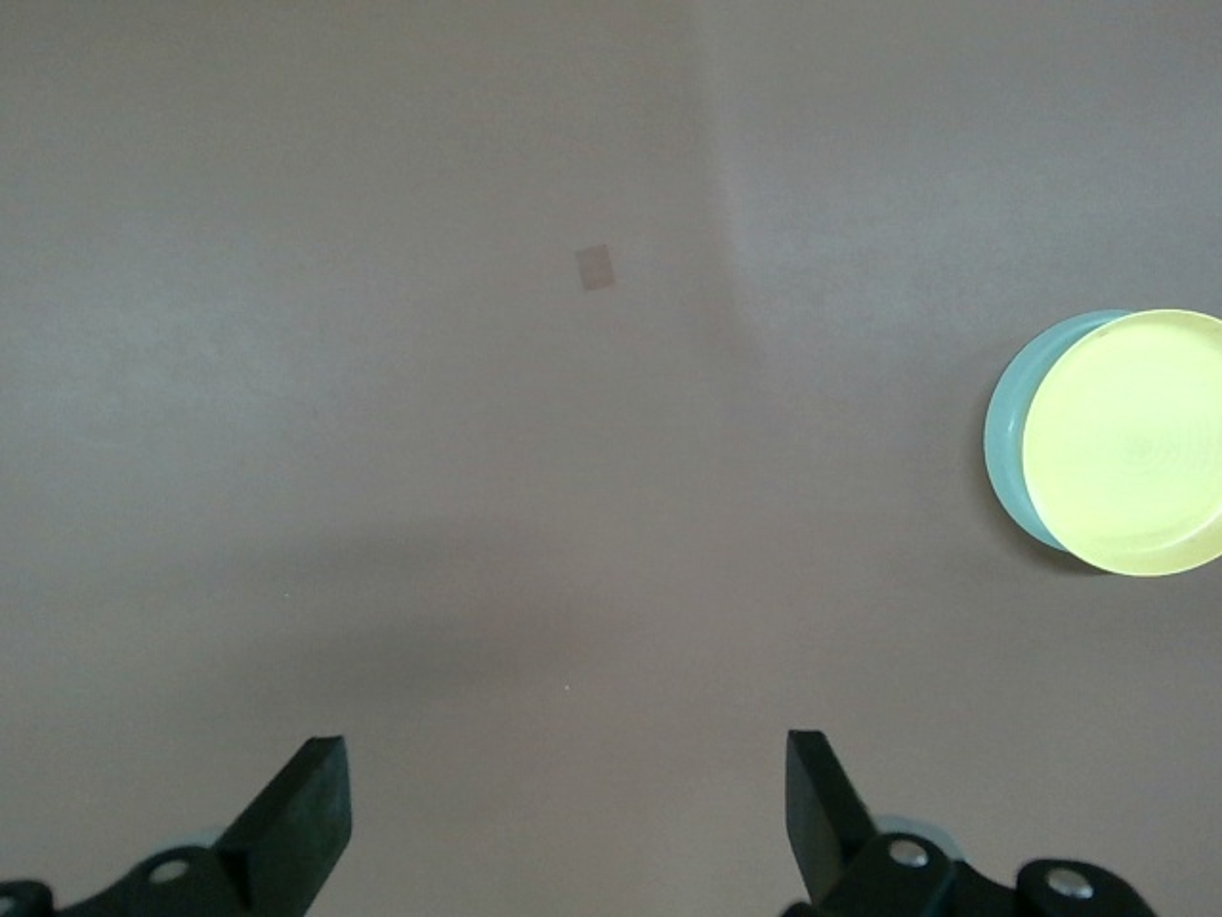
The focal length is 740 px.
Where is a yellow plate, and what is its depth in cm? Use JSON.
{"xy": [1121, 438], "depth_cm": 53.3}
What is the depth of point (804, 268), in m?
0.533
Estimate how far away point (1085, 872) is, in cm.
9.5
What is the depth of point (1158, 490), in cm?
53.7
